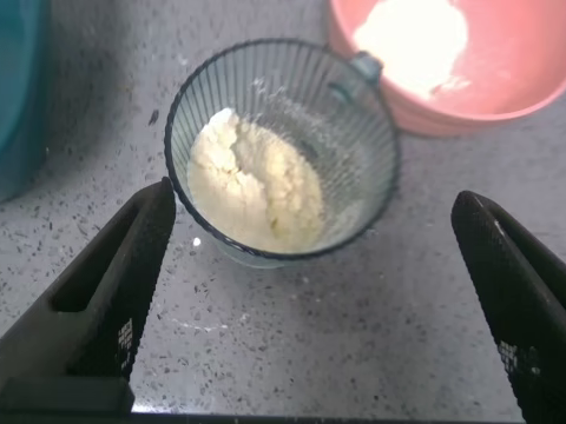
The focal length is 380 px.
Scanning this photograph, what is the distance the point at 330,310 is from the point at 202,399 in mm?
89

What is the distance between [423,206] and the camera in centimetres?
25.5

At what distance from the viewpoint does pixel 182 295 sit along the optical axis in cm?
22.2

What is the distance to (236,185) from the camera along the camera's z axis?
0.536ft

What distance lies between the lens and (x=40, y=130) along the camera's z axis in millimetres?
196

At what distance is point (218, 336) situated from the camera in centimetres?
21.9

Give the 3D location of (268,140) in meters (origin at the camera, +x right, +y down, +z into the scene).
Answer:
(-0.007, -0.032, 0.171)

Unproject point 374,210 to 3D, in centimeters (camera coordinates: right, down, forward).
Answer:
(3.3, -0.1, 13.8)

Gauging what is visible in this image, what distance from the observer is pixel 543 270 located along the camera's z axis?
0.281 ft

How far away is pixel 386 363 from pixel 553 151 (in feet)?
0.652

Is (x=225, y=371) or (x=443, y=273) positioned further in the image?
(x=443, y=273)

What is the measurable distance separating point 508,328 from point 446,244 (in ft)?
0.562

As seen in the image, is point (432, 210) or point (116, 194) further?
point (432, 210)

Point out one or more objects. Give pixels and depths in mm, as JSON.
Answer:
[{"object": "cup", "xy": [349, 141], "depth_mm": 164}, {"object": "pink bowl", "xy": [520, 59], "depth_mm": 239}]

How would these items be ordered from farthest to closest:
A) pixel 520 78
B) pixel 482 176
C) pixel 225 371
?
1. pixel 482 176
2. pixel 520 78
3. pixel 225 371

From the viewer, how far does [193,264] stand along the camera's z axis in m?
0.226

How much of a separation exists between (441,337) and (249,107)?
0.592ft

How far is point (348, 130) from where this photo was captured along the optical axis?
164 mm
